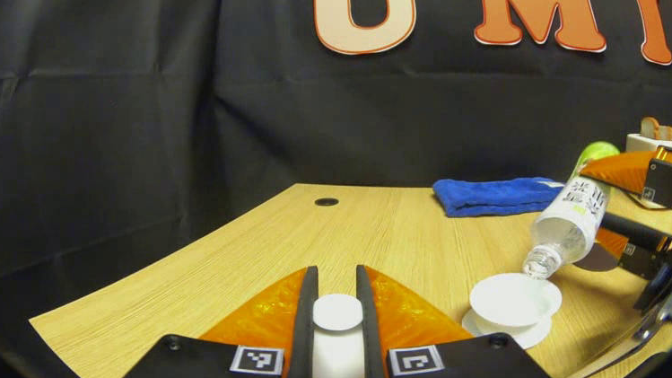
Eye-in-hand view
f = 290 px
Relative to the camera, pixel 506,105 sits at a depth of 57.8 cm.
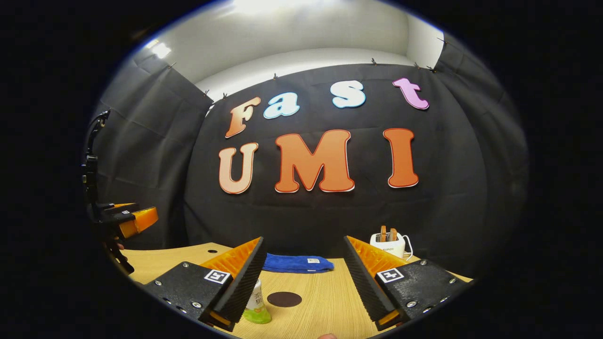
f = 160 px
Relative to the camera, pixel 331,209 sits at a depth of 58.0 cm.
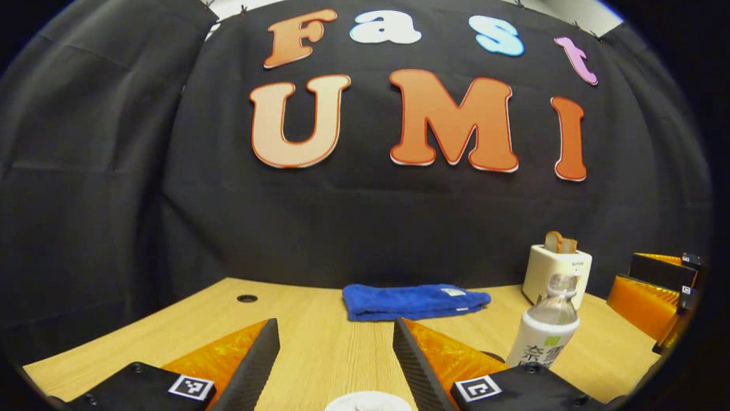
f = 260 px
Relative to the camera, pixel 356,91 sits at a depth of 67.1 cm.
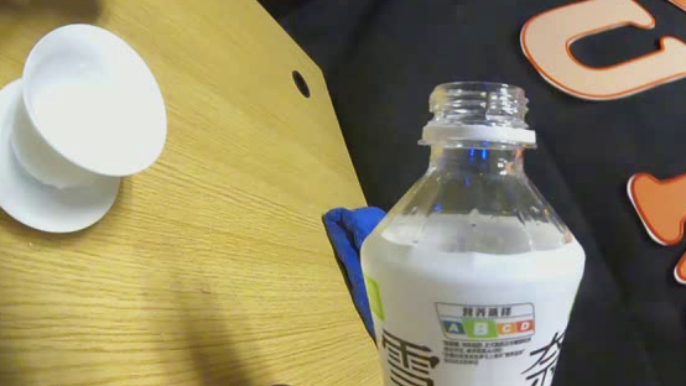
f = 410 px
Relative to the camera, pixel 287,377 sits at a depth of 24.6 cm.
